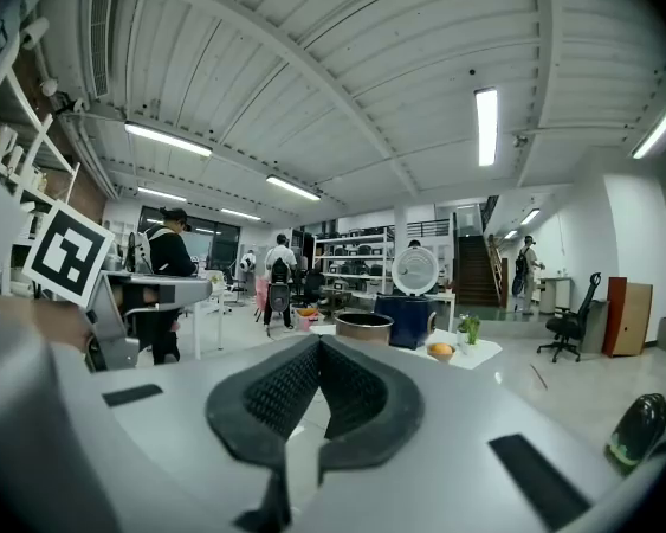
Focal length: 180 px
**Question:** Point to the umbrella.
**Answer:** I can't see the umbrella here.

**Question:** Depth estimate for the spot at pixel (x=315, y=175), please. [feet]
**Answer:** approx. 10.3ft

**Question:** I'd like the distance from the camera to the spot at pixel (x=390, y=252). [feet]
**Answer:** approx. 12.3ft

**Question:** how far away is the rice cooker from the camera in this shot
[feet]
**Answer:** approx. 2.3ft

